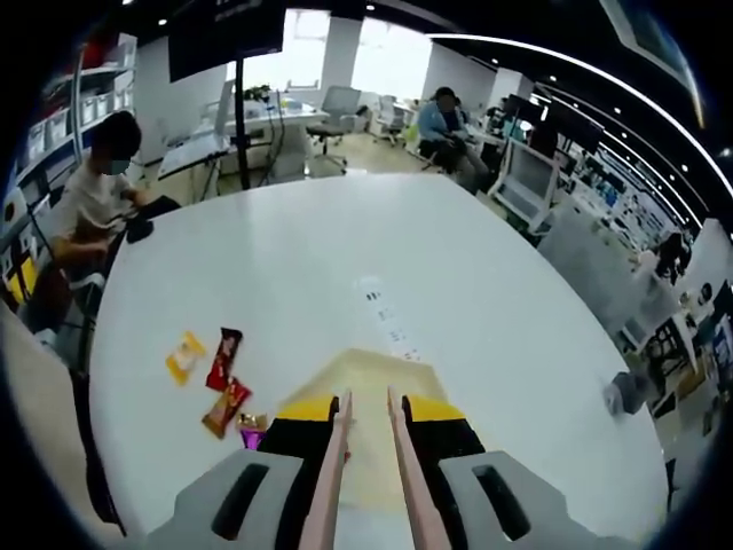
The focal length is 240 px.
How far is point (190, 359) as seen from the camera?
0.27 meters

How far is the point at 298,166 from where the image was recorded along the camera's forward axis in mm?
2199

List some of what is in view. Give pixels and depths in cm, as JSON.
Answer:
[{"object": "paper strip", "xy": [384, 312], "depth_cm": 40.1}, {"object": "container", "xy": [369, 384], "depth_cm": 30.4}]

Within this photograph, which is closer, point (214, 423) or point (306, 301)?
point (214, 423)

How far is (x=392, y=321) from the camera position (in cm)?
39.0

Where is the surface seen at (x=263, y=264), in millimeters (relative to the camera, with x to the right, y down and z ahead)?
(-205, -35, 432)

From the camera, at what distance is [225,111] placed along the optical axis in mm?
542

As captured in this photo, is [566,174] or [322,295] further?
[566,174]

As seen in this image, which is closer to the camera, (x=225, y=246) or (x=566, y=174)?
(x=225, y=246)

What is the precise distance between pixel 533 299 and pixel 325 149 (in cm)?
269.3

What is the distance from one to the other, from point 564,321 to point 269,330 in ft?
2.11

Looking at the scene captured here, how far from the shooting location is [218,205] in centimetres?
54.9

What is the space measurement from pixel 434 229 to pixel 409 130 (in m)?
3.62

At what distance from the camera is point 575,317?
1.542 ft

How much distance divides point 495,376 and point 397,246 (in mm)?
331

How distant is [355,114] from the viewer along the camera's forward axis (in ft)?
7.37

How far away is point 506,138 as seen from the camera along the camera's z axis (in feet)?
8.95

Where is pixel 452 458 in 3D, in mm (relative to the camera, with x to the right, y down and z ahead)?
(25, 53, 55)
